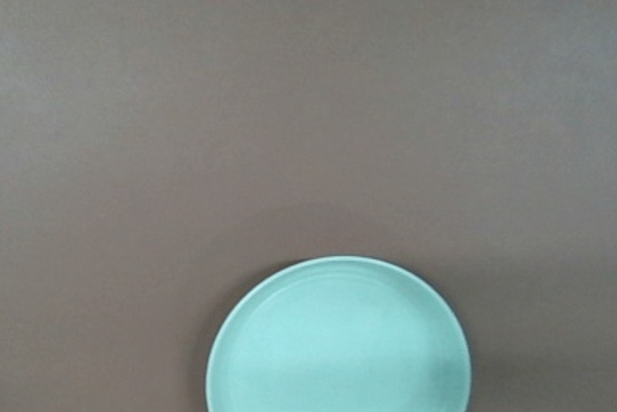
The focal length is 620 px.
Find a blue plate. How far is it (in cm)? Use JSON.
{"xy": [339, 377], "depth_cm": 48.1}
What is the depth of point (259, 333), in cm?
47.0
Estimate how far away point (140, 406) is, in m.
0.49
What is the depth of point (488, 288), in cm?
46.9
